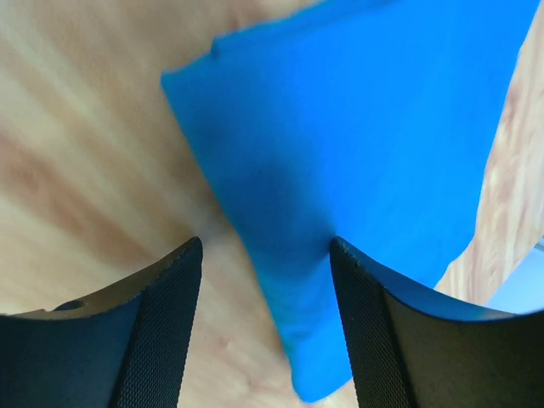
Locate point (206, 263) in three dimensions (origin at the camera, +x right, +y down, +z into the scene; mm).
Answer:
(-30, 29, 159)

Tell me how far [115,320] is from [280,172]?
0.083m

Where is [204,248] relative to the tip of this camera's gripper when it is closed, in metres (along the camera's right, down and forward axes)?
(-0.029, 0.001, 0.006)

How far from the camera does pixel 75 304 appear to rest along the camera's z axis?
7.6cm

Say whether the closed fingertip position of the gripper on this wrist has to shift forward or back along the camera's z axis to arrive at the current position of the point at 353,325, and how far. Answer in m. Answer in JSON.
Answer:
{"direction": "back", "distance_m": 0.037}

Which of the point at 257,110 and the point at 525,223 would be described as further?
the point at 525,223

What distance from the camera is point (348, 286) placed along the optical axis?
117 millimetres

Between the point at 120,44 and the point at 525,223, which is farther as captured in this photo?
the point at 525,223

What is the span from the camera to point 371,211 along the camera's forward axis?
178 mm

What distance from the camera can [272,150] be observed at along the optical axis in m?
0.126

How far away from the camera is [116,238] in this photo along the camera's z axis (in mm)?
128

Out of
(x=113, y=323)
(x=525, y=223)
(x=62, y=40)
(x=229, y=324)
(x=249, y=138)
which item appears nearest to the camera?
(x=113, y=323)

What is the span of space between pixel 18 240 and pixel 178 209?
2.20 inches

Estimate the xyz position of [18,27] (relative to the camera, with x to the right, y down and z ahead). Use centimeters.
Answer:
(-6.8, -4.7, 8.8)

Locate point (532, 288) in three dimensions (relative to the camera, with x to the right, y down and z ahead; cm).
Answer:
(44.2, 14.4, 54.4)

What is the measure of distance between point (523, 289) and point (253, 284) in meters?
0.578

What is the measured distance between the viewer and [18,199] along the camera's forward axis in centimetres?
10.4

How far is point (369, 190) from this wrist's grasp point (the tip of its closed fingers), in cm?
6.3

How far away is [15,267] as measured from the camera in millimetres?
112

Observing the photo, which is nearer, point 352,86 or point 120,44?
point 120,44

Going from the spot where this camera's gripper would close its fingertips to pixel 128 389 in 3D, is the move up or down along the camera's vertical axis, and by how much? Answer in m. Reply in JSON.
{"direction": "down", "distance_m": 0.022}

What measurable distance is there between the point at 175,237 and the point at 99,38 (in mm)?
79

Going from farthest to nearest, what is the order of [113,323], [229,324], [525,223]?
[525,223] > [229,324] > [113,323]

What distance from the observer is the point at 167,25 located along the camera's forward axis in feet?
0.355

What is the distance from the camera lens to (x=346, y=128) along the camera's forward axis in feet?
0.465

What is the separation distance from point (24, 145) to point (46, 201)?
2.0 centimetres

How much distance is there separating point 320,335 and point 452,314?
0.145 m
